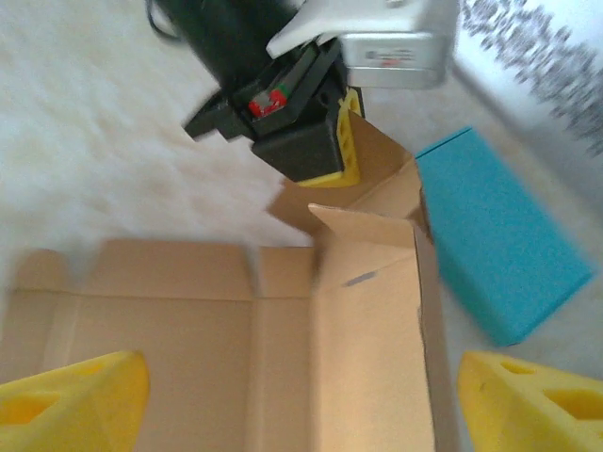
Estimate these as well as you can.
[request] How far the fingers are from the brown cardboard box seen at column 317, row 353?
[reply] 9.2 inches.
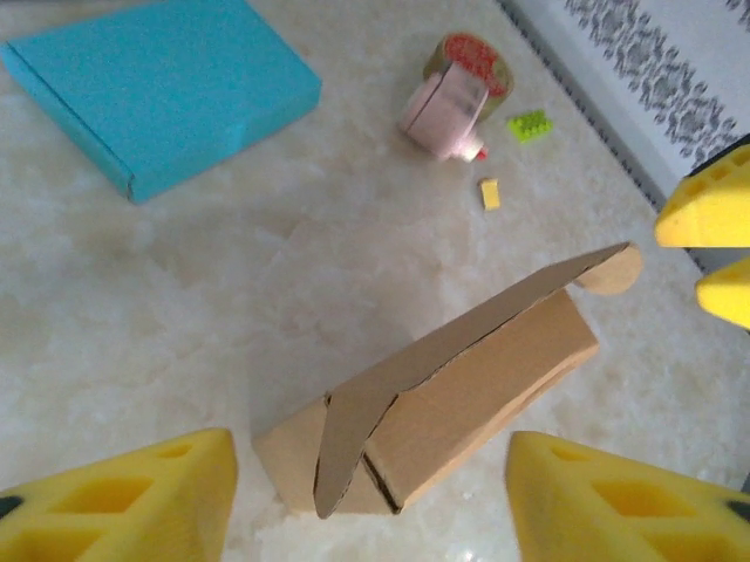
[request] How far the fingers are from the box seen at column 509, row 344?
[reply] 5.5 inches.
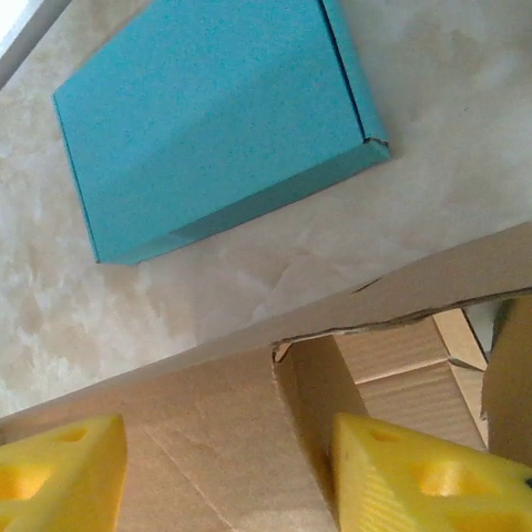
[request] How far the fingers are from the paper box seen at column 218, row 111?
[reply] 7.2 inches.
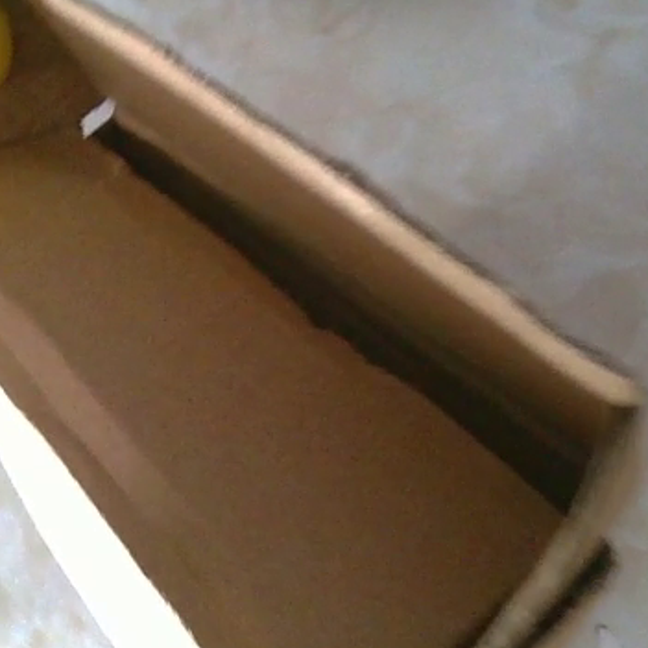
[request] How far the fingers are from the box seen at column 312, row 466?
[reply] 0.9 inches.
